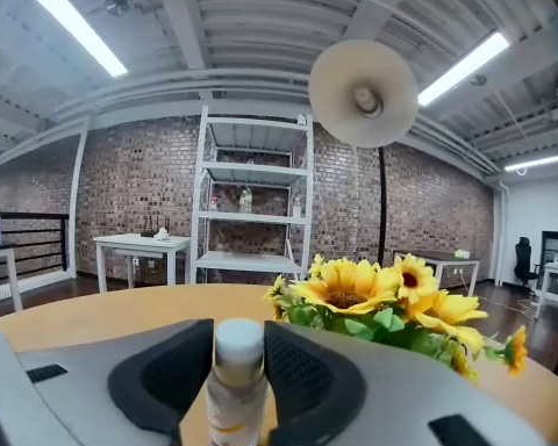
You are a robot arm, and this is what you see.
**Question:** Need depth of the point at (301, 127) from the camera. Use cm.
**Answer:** Approximately 154.4 cm.

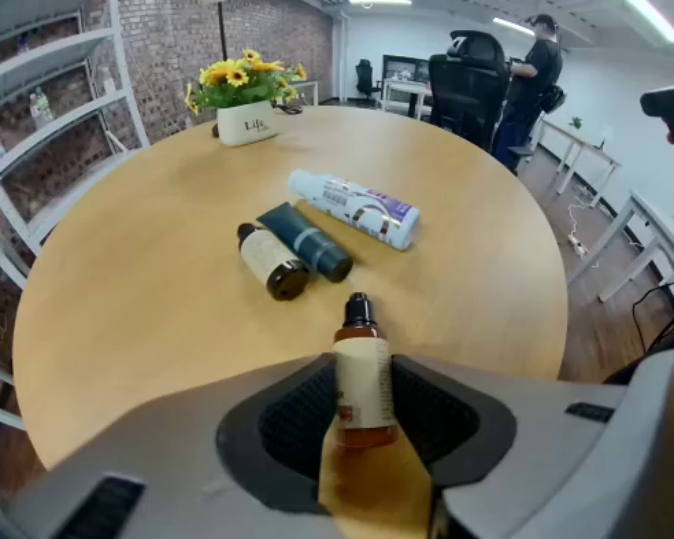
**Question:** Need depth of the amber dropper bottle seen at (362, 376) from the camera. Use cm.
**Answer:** Approximately 9.9 cm.

